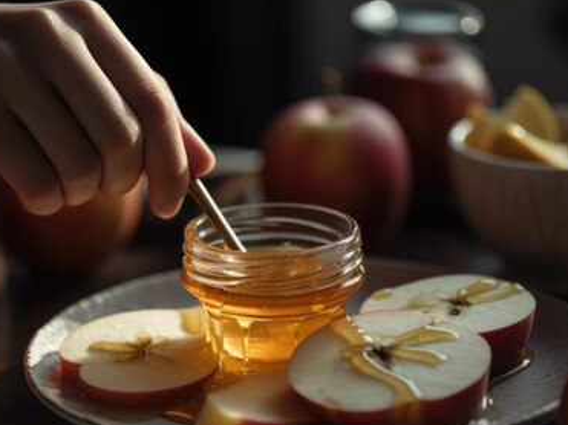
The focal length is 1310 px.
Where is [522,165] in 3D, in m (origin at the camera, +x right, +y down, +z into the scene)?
(0.18, -0.03, 0.98)

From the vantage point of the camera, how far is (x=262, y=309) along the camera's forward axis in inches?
29.8

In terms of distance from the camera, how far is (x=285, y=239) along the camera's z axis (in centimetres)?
87

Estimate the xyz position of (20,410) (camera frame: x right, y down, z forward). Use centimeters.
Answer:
(-15, 11, 75)

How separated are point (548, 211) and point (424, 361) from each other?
33 cm

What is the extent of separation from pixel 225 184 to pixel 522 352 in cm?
43

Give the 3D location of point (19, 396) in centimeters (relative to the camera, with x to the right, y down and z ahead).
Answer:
(-16, 11, 78)

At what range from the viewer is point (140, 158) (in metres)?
0.75

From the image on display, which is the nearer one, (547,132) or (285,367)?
(285,367)

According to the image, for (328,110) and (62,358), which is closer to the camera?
(62,358)

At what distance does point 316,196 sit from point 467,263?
0.15 metres

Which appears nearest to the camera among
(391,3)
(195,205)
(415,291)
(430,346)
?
(430,346)

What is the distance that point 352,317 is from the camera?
0.74 metres

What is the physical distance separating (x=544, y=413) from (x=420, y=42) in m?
0.71

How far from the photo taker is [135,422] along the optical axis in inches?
27.2

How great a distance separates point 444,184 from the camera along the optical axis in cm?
123

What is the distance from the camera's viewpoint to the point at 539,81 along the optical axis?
7.40ft

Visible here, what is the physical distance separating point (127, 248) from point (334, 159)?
0.19m

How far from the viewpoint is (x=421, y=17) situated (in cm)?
137

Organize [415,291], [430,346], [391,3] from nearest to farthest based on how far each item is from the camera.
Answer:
[430,346], [415,291], [391,3]

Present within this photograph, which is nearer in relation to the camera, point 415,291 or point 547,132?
point 415,291

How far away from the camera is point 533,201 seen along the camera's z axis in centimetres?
98

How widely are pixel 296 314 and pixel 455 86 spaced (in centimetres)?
55
